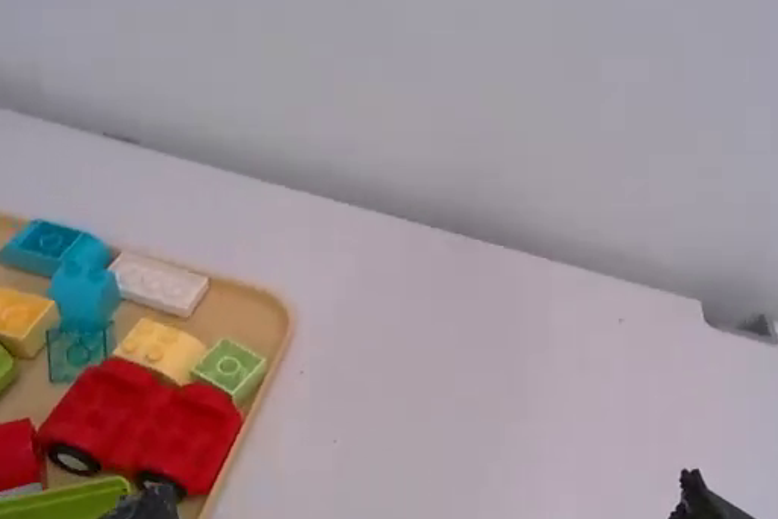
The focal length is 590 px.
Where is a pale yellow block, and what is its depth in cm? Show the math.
Position in the image: (159, 346)
Edges: (127, 334), (196, 363)
Span in the image = √((196 − 127)² + (363 − 334)²) = 75 px
Actual span ≈ 4.4 cm
Depth = focal length × actual span ÷ span in the image = 590 × 4.4 ÷ 75 = 34.6 cm
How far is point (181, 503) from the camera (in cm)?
31.2
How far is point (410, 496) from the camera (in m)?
0.348
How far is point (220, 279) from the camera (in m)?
0.419
